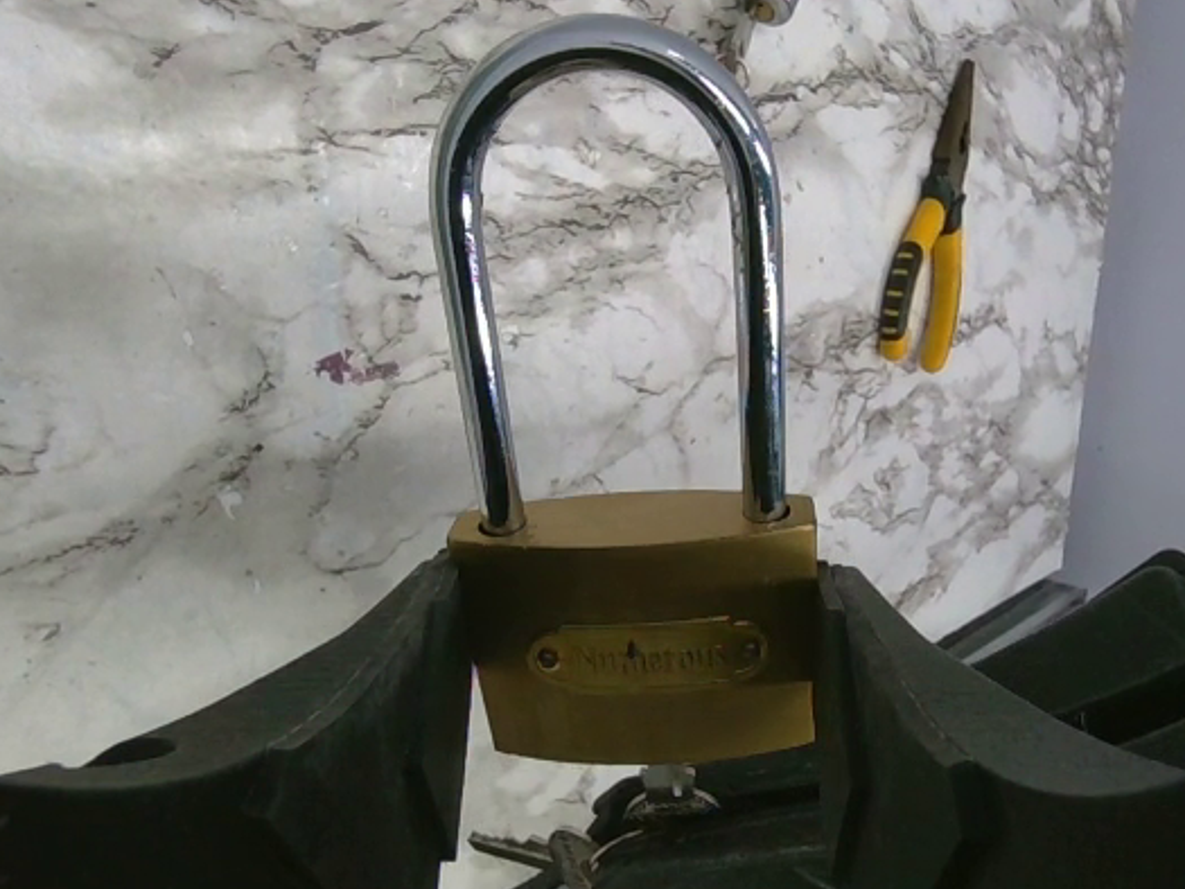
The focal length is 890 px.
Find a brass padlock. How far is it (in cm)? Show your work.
Pixel: (639, 621)
Edge pixels: (604, 17), (645, 761)
Size in the image = √((645 - 604)² + (761 - 17)²) = 745 px
Real size ≈ 11.3 cm
Depth = focal length × real size / size in the image = 890 × 11.3 / 745 = 13.5 cm
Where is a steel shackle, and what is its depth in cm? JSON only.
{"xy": [615, 43], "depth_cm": 10.9}
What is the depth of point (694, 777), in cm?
16.8
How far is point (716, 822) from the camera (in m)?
0.17
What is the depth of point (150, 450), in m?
0.22
